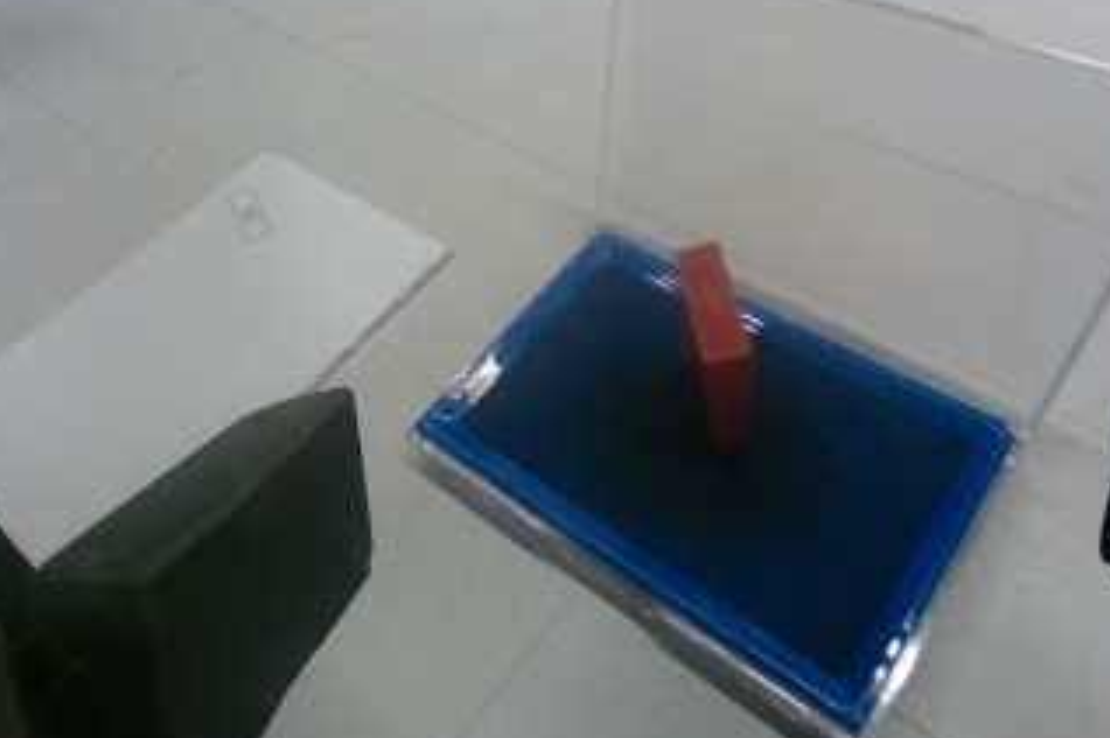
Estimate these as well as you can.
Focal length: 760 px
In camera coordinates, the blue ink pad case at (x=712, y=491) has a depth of 7.3 in.
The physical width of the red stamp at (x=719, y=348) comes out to 0.5 in.
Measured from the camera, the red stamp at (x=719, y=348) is 6.2 in away.
